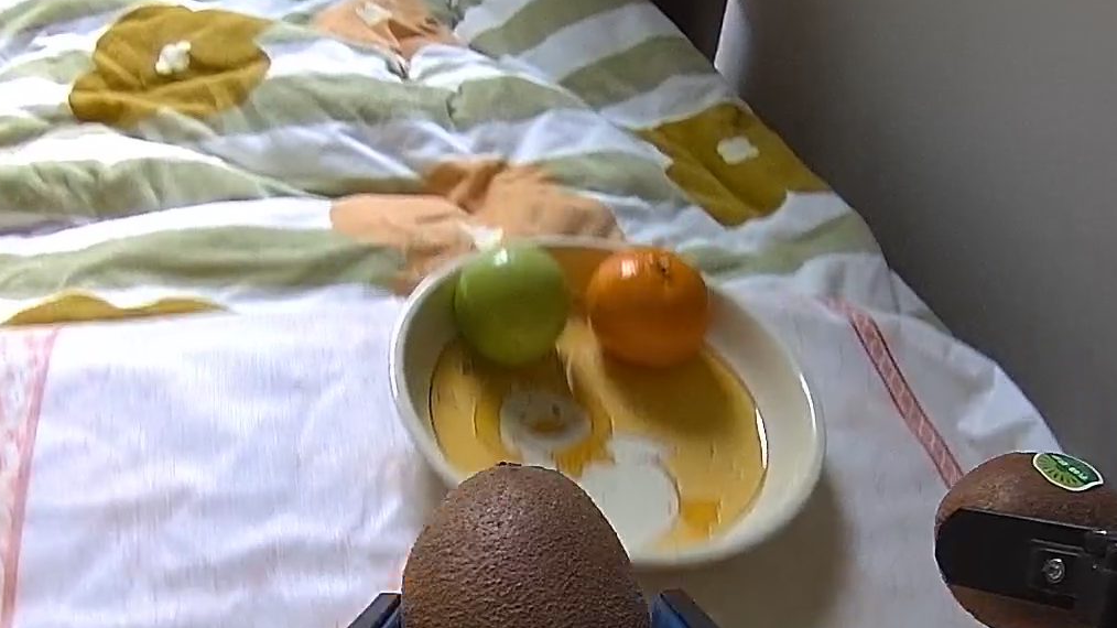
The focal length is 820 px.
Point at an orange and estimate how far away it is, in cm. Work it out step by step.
Position in the image: (648, 306)
Endpoints: (582, 307), (709, 307)
Apparent size = 709 - 582 = 127 px
Actual size ≈ 6.2 cm
Distance = focal length · actual size / apparent size = 820 · 6.2 / 127 = 40.0 cm
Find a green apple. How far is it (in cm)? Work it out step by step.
Position in the image: (510, 303)
Endpoints: (482, 357), (538, 245)
Apparent size = √((538 - 482)² + (357 - 245)²) = 125 px
Actual size ≈ 5.9 cm
Distance = focal length · actual size / apparent size = 820 · 5.9 / 125 = 38.7 cm
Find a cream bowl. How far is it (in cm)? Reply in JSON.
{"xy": [788, 432], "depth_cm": 37.7}
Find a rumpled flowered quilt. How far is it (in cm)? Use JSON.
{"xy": [161, 145], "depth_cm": 77.3}
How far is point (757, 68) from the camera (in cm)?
132.2
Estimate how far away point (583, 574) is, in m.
0.133
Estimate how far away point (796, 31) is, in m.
1.201
